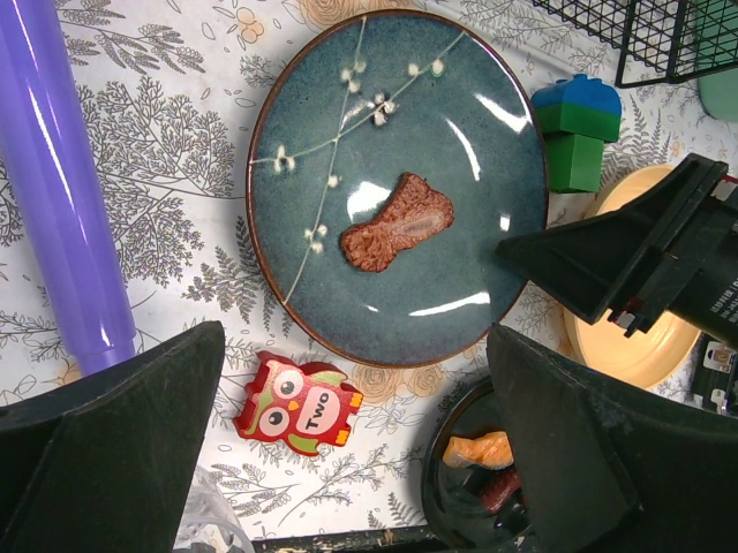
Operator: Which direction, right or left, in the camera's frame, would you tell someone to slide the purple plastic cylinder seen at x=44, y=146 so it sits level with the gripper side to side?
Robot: Right
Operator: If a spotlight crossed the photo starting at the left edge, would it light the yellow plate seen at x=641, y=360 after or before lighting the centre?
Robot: After
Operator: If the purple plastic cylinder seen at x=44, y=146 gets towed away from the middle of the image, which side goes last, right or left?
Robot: Right
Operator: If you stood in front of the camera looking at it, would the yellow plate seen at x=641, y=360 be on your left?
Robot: Yes
